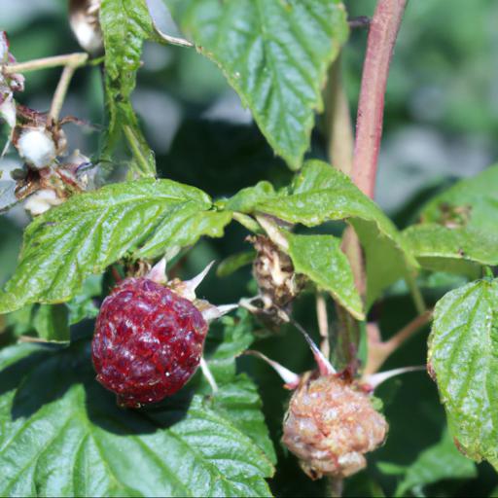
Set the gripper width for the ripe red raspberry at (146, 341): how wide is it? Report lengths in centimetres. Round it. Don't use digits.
Two centimetres.
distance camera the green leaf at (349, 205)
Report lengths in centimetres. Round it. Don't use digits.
Twenty-two centimetres.
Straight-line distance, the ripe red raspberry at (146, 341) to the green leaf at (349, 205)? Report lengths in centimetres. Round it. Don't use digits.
Four centimetres.
